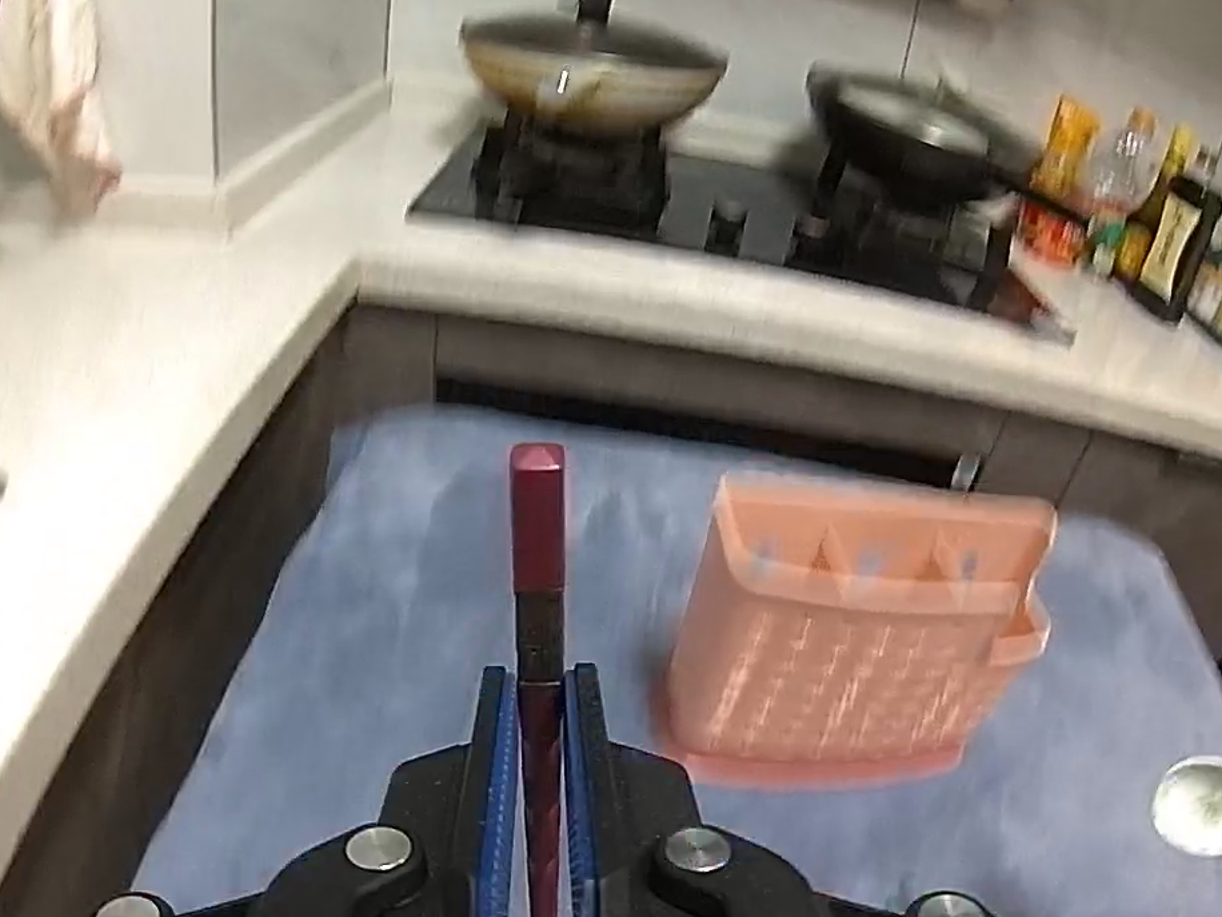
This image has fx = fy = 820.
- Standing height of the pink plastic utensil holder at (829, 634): 14.5 centimeters
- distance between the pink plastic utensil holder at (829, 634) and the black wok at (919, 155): 70.2 centimeters
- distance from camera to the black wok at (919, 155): 79.9 centimeters
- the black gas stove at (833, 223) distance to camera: 93.6 centimeters
